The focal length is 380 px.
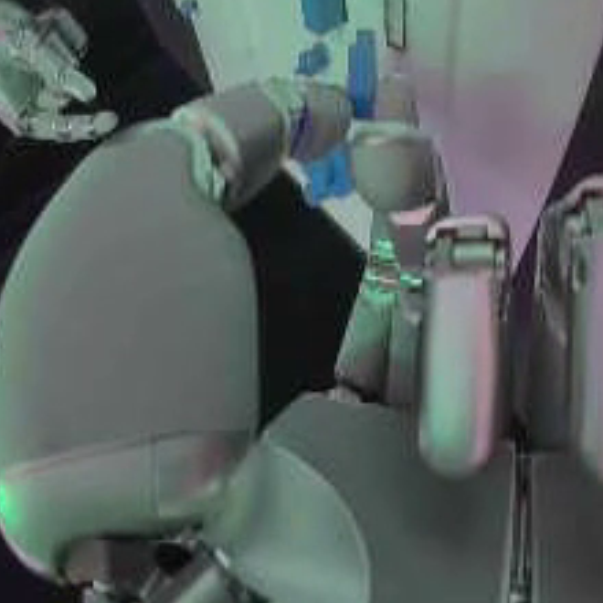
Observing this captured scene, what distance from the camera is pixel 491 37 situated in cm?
10.4

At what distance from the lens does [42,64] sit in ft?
0.80

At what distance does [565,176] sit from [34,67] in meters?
0.38

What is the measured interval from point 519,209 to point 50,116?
1.242 feet

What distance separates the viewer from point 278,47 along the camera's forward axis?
0.22 m

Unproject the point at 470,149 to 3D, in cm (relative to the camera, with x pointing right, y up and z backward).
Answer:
(7.2, 4.9, -14.3)

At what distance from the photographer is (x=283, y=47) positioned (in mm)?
213

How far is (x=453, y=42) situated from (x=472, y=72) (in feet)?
0.04

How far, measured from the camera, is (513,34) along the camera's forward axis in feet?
0.32

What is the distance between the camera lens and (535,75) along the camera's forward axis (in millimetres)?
100

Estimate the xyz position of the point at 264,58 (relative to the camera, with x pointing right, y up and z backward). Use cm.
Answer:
(-2.8, 13.7, -24.2)

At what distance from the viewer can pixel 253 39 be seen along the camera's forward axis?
237mm

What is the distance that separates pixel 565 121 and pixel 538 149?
1.6 centimetres

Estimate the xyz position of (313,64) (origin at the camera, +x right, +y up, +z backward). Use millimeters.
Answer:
(6, 100, -180)

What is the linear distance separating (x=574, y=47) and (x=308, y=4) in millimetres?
106

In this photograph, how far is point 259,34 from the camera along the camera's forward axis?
227 mm

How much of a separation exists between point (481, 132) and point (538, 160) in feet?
0.09

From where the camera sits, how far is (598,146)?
0.311 feet
